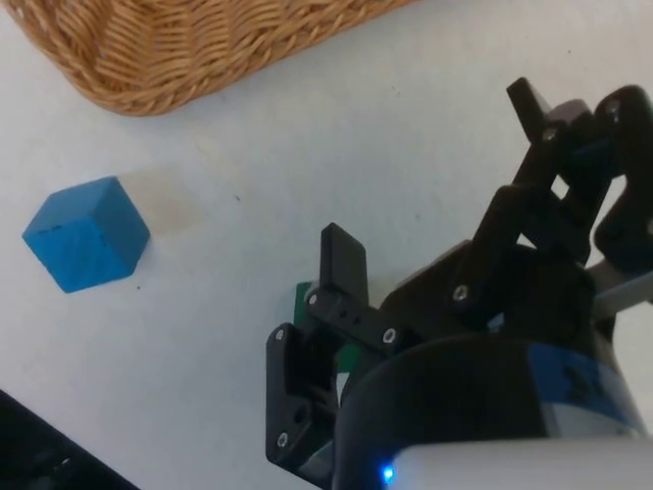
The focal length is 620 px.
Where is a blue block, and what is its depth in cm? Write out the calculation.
Pixel: (87, 234)
Edges: (43, 263), (134, 207)
Apparent size = √((134 - 43)² + (263 - 207)²) = 107 px
Actual size ≈ 6.7 cm
Depth = focal length · actual size / apparent size = 620 · 6.7 / 107 = 38.8 cm
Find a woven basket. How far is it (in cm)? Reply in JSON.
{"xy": [141, 56], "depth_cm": 32.7}
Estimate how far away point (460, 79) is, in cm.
36.9
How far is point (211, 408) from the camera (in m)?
0.545
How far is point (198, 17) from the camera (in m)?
0.327
